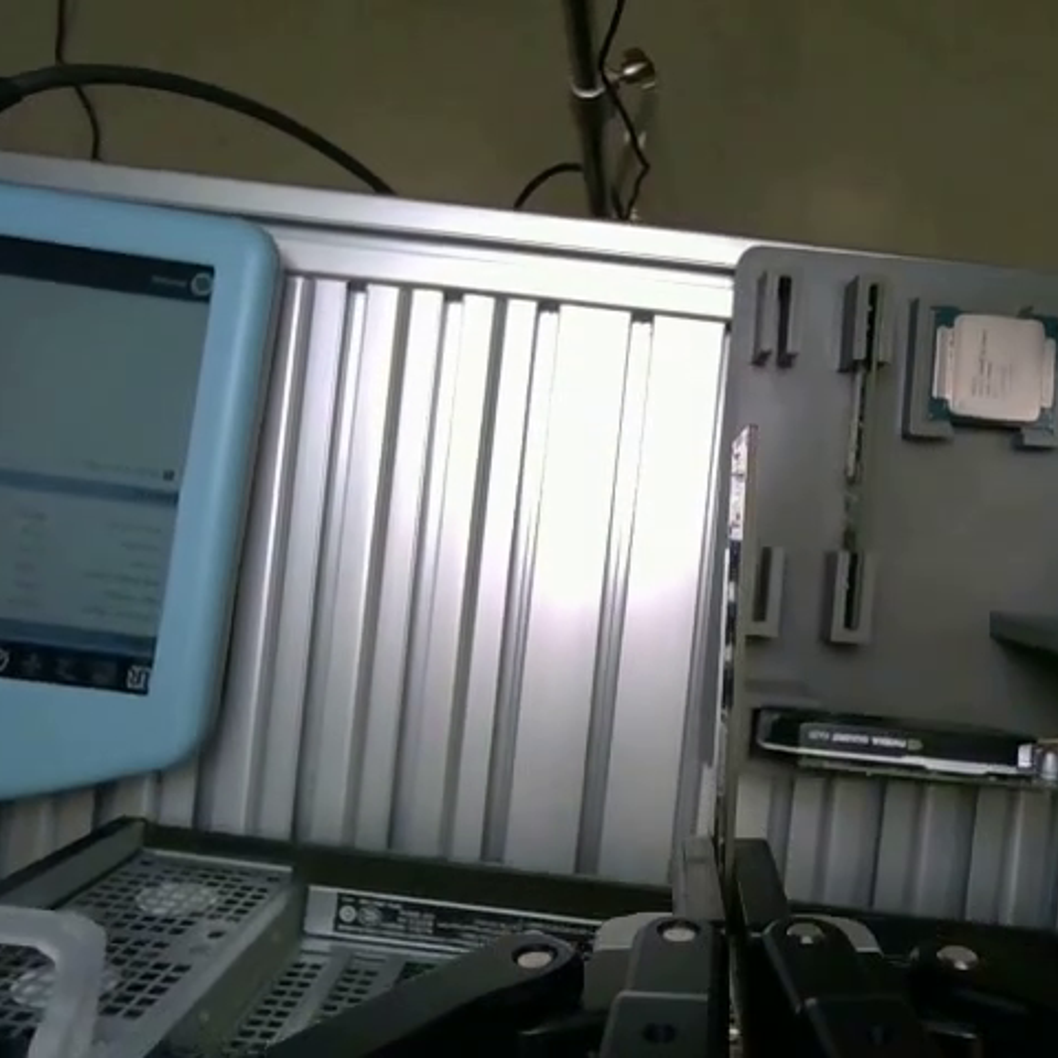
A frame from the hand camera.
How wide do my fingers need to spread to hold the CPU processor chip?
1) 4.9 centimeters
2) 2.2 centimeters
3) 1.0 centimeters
1
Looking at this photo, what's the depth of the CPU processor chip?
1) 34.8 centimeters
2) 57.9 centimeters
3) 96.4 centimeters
1
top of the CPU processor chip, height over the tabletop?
2.4 centimeters
